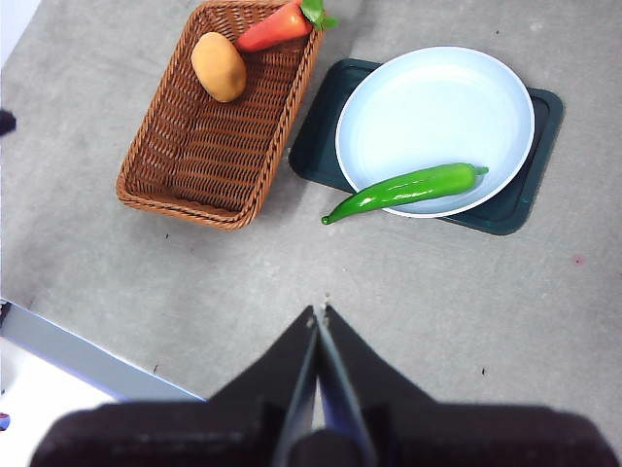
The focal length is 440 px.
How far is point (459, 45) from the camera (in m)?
0.507
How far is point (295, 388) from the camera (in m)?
0.084
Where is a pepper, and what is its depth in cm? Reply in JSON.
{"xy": [448, 179], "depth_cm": 42.2}
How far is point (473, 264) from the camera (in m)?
0.429
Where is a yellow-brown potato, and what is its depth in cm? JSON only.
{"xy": [219, 65], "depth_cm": 51.0}
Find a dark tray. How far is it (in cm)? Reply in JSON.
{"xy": [500, 216], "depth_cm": 43.2}
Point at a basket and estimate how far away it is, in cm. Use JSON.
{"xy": [199, 164], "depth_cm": 54.8}
